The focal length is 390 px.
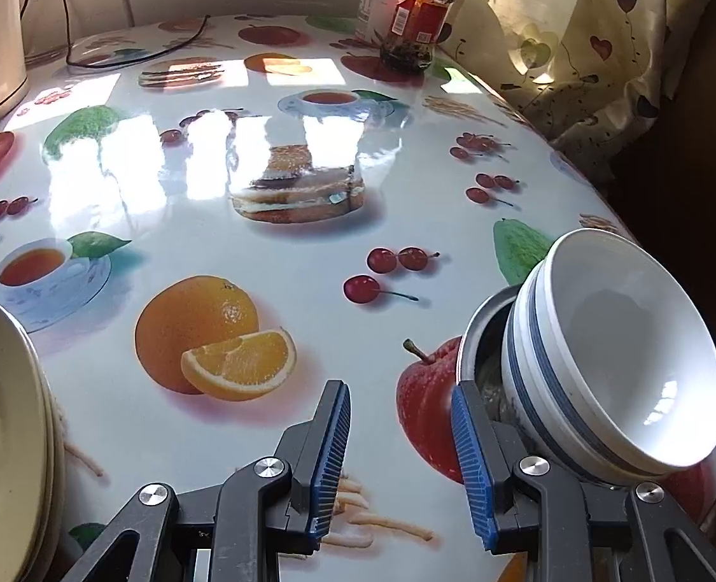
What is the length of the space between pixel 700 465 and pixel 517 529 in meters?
0.26

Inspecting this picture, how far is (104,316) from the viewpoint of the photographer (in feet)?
0.57

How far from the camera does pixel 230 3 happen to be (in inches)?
18.42

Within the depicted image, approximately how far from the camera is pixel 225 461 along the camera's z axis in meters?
0.15

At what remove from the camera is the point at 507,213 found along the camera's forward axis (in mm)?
289

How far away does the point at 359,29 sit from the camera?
0.46 meters

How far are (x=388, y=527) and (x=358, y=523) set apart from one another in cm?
1.3

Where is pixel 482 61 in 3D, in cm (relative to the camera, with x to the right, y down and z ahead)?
(19.6, -37.9, 53.9)

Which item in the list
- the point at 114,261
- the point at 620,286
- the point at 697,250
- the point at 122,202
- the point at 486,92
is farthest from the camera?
the point at 697,250

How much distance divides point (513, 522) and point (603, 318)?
0.459 ft

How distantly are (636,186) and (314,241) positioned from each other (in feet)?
3.17

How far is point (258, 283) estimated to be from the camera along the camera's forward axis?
0.20 m

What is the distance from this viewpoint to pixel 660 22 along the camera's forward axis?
0.34 metres

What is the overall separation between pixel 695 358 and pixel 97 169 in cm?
38.4

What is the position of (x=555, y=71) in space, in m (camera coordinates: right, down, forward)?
(0.312, -0.361, 0.504)

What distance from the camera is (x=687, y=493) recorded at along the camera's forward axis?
0.17m

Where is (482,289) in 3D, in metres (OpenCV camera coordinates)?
(0.078, -0.001, 0.236)

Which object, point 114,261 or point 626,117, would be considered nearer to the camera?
point 114,261

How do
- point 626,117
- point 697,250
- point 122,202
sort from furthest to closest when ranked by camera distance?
point 697,250 > point 626,117 > point 122,202

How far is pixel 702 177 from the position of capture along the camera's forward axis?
24.94 inches

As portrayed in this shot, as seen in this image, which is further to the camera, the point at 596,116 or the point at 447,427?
the point at 596,116

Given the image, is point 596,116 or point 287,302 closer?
point 287,302

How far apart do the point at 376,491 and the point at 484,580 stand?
0.222 ft
